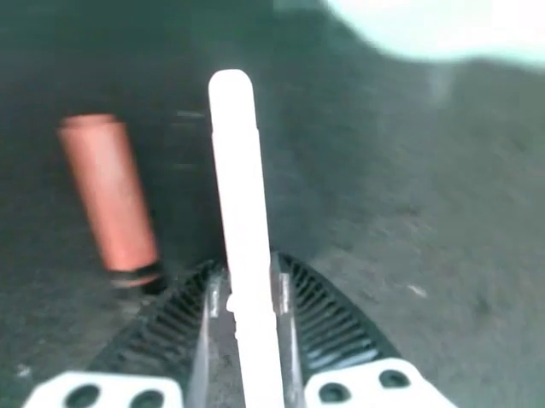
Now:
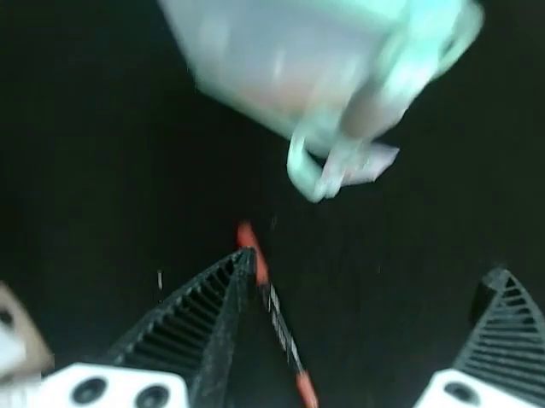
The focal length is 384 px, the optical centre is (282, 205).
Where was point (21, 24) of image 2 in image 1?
out of view
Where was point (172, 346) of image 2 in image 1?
on the gripper
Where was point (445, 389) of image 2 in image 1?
on the gripper
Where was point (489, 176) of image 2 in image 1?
out of view
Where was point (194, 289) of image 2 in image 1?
on the gripper
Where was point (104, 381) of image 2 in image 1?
on the gripper
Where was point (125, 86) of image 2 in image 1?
out of view
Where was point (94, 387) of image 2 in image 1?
on the gripper
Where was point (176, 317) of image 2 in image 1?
on the gripper
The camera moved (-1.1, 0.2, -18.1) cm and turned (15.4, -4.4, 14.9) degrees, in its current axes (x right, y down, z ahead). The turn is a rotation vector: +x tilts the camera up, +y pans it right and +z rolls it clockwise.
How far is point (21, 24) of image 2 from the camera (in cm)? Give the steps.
Same point in image 1: out of view, so can't triangulate
Depth ≈ 29.4 cm
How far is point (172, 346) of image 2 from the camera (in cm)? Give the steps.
Same point in image 1: it moves with the camera, so can't triangulate
Depth ≈ 9.2 cm
